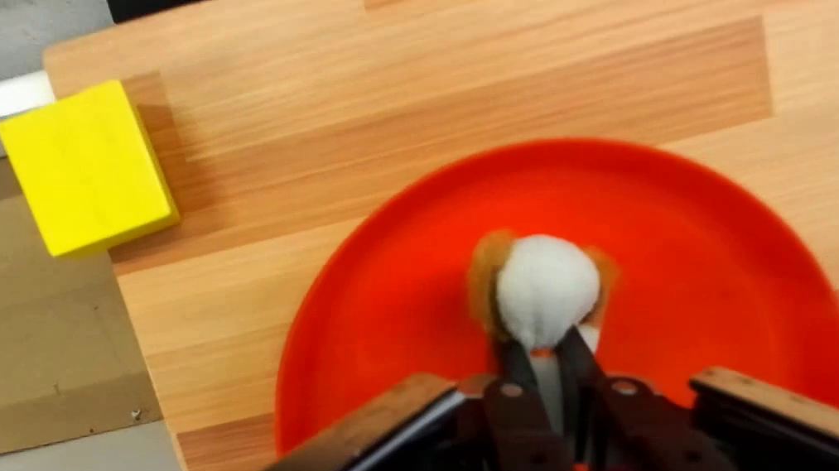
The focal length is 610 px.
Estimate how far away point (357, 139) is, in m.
0.199
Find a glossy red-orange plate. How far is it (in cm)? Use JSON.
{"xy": [722, 300], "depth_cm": 20.0}
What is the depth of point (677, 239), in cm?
19.7
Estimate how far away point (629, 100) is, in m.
0.193
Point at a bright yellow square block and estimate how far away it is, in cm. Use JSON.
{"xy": [74, 141], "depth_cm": 17.8}
